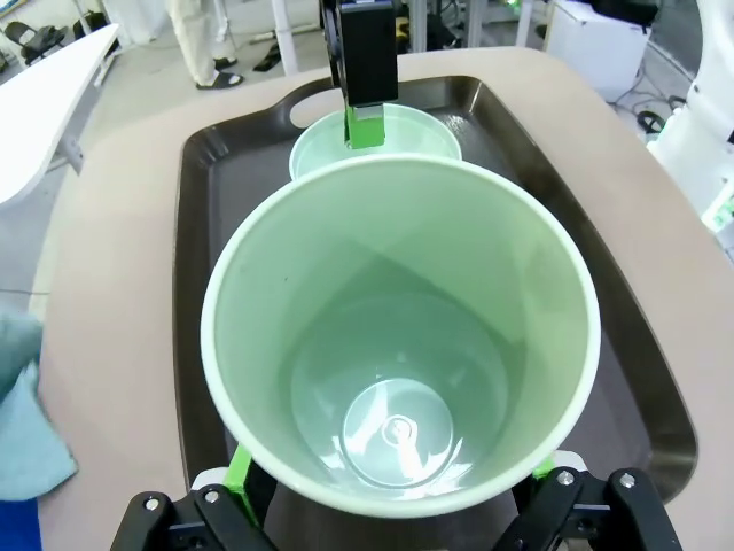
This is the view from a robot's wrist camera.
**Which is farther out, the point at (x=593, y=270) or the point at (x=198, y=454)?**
the point at (x=593, y=270)

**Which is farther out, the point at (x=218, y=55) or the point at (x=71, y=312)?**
the point at (x=218, y=55)

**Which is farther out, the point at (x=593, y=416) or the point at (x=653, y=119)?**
the point at (x=653, y=119)

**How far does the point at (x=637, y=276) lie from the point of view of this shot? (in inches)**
around 10.7 inches

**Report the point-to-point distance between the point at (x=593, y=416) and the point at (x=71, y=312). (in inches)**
around 15.4 inches

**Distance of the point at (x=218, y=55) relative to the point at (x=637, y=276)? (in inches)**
around 105.5 inches

